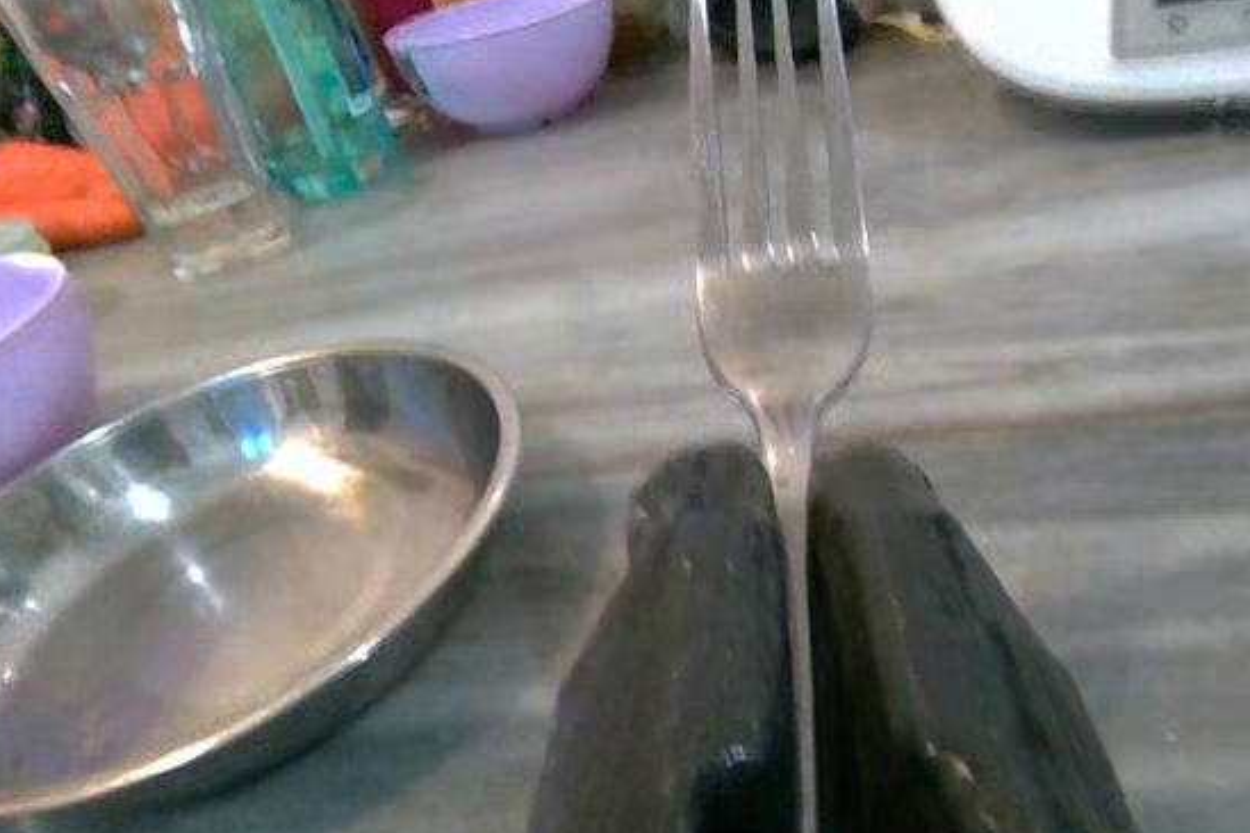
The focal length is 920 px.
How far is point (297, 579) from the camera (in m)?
0.225
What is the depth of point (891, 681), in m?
0.063
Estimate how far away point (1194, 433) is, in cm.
20.8
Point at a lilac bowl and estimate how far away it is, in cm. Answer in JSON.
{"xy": [506, 62], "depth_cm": 50.6}
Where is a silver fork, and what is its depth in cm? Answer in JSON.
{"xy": [784, 297], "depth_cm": 12.0}
